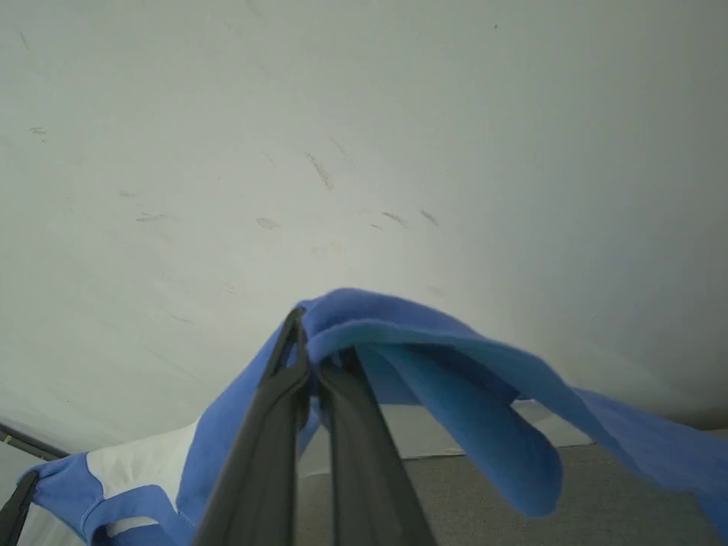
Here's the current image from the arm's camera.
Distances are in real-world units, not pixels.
The direct distance between the point at (132, 378) and the point at (403, 202) works out to 19 inches.
In the depth comparison of the point at (132, 378) and the point at (42, 108), the closer one is the point at (42, 108).
Given the point at (94, 82) and the point at (539, 346), the farther one from the lens is the point at (539, 346).
The straight-line distance between the point at (41, 274) and the point at (42, 108) is 9 inches.
